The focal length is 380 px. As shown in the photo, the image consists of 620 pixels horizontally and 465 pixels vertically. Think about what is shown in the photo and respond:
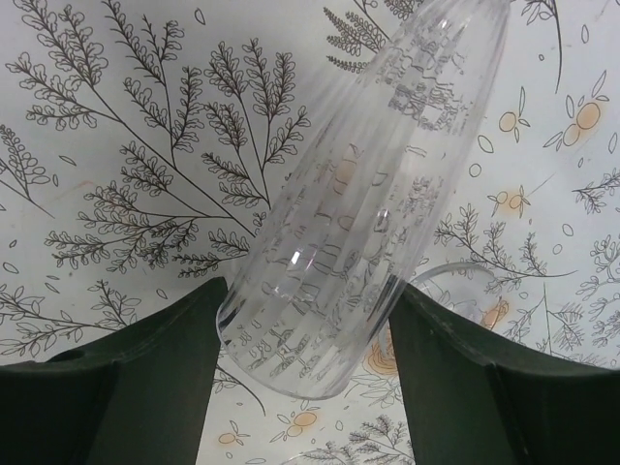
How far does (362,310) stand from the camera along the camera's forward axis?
171mm

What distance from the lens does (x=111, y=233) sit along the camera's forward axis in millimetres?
133

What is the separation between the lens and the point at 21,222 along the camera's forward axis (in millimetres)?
123

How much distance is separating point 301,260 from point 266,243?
0.050ft

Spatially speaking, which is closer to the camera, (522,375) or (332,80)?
(522,375)

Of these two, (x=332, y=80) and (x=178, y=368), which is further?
(x=332, y=80)

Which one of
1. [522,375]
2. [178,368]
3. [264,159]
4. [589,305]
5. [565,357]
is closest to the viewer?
[522,375]

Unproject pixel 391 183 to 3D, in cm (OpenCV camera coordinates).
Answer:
(3.2, -2.1, 15.0)

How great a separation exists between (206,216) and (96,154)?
0.040 m

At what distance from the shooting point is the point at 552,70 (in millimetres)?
151

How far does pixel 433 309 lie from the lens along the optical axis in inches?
4.16

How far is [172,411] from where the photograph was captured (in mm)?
90

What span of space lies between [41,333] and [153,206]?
0.223 feet

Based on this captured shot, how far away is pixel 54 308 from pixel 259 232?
81mm

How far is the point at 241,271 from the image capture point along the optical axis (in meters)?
0.155

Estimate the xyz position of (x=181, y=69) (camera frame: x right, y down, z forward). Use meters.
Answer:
(-0.039, -0.051, 0.116)

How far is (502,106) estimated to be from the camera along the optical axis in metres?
0.152

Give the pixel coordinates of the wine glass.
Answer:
(368,194)
